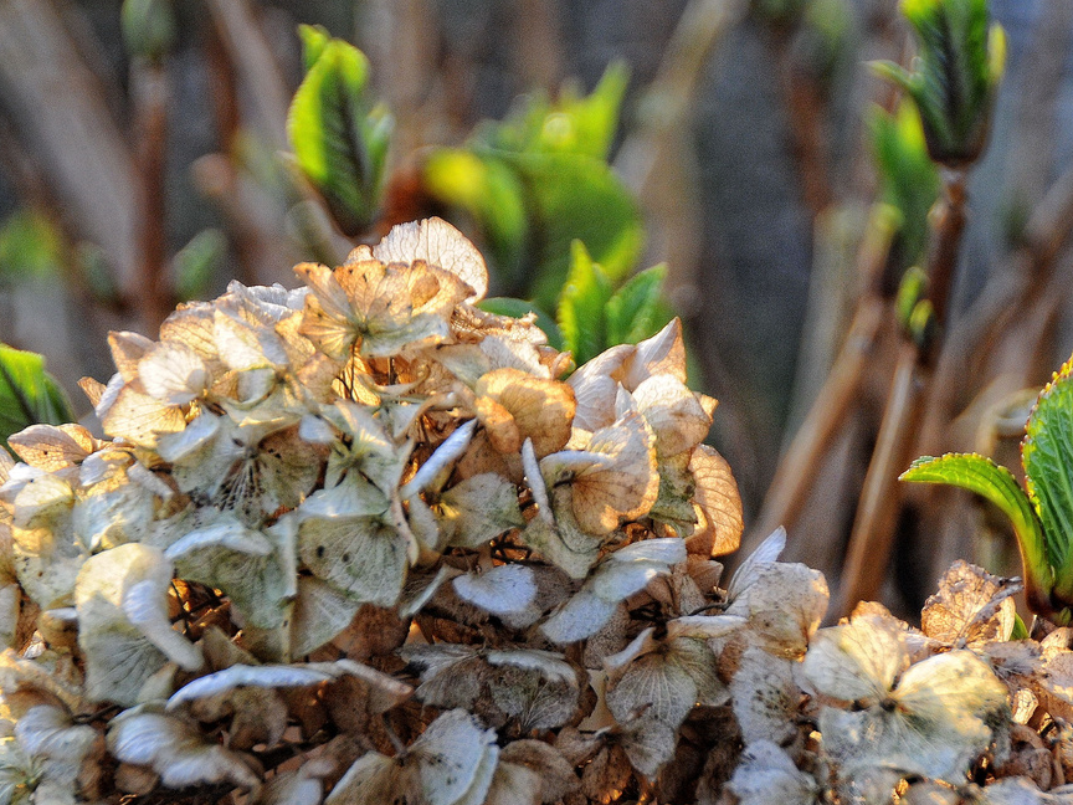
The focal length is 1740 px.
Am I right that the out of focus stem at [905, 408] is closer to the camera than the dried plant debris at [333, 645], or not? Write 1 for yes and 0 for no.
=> 0
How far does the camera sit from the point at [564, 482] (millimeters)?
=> Depth: 283 millimeters.
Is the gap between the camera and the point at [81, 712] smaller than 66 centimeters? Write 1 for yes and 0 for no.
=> 1
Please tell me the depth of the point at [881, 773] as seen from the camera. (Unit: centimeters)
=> About 27.8 centimeters.
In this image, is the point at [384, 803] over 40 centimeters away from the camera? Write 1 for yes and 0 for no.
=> 0
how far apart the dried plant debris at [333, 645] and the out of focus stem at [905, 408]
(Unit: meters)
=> Roughly 0.178 meters in a straight line.
